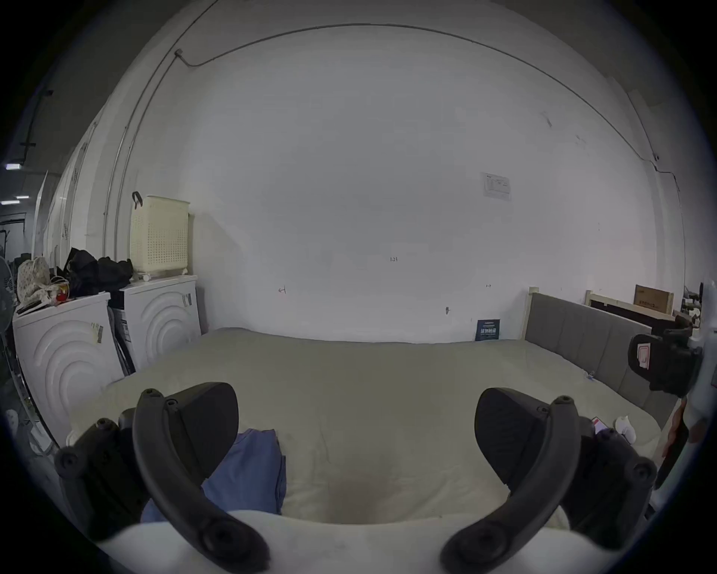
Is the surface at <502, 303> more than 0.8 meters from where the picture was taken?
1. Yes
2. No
1

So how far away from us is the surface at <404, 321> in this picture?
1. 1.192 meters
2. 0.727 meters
1

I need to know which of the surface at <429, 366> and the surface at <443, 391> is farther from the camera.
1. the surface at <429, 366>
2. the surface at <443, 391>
1

